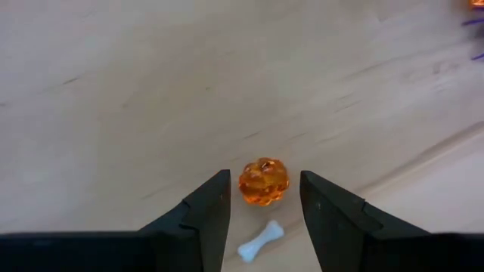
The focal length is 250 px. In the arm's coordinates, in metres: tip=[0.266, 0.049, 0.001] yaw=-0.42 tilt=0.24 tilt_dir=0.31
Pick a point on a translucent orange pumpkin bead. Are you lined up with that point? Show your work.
Translucent orange pumpkin bead: at (263, 181)
Spot straight below the gripper: (266, 181)
Offset right in the image ≈ -0.001 m
Offset up in the image ≈ 0.001 m
Image right, in the arm's axes = (cos(yaw), sin(yaw)) = (cos(-0.42), sin(-0.42)) = (0.913, -0.408)
Image up, in the arm's axes = (-sin(yaw), cos(yaw)) = (0.408, 0.913)
Move = offset right × image right + offset up × image up = -0.001 × (0.913, -0.408) + 0.001 × (0.408, 0.913) = (-0.001, 0.001) m
New position = tip + move = (0.266, 0.049) + (-0.001, 0.001) = (0.265, 0.050) m
Distance to move = √((-0.001)² + 0.001²) = 0.001 m
Lined up (within 0.02 m)? 0.001 < 0.02, so yes
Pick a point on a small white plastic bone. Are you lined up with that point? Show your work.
Small white plastic bone: at (259, 241)
Spot straight below the gripper: (266, 181)
Offset right in the image ≈ 0.000 m
Offset up in the image ≈ -0.037 m
Image right, in the arm's axes = (cos(yaw), sin(yaw)) = (cos(-0.42), sin(-0.42)) = (0.913, -0.408)
Image up, in the arm's axes = (-sin(yaw), cos(yaw)) = (0.408, 0.913)
Move = offset right × image right + offset up × image up = 0.000 × (0.913, -0.408) + (-0.037) × (0.408, 0.913) = (-0.015, -0.034) m
New position = tip + move = (0.266, 0.049) + (-0.015, -0.034) = (0.251, 0.015) m
Distance to move = √((-0.015)² + (-0.034)²) = 0.037 m
Lined up (within 0.02 m)? 0.037 ≥ 0.02, so no
